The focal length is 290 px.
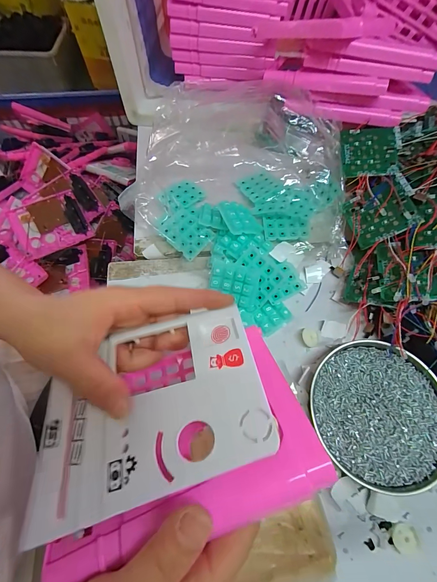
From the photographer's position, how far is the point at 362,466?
0.265m

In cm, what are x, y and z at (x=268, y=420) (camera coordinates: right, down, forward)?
(2.8, 7.3, 16.3)

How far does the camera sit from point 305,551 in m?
0.233

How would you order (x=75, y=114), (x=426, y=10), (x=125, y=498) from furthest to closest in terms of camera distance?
(x=75, y=114), (x=426, y=10), (x=125, y=498)

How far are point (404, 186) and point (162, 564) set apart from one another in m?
0.403

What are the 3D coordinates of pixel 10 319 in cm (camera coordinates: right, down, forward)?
(-14.3, 2.0, 19.9)

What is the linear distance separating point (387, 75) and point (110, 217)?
64.3 cm

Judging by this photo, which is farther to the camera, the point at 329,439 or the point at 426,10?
the point at 426,10

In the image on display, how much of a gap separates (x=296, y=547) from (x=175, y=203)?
15.06 inches

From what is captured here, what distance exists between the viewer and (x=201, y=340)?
210 millimetres

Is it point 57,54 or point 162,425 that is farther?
point 57,54

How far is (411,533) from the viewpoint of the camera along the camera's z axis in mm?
258

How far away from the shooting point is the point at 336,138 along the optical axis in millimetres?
376

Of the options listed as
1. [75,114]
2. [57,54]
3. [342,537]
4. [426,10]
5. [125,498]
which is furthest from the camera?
[57,54]

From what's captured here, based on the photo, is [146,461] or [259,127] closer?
[146,461]

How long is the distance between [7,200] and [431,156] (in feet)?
3.002

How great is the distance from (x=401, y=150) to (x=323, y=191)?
0.111m

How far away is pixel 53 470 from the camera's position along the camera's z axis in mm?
169

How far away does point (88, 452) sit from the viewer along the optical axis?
0.573 ft

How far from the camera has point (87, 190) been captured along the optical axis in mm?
754

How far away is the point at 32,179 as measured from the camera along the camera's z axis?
2.589ft

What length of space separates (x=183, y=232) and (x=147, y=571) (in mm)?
312

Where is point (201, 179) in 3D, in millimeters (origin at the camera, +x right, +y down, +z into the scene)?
(-25, -164, 427)
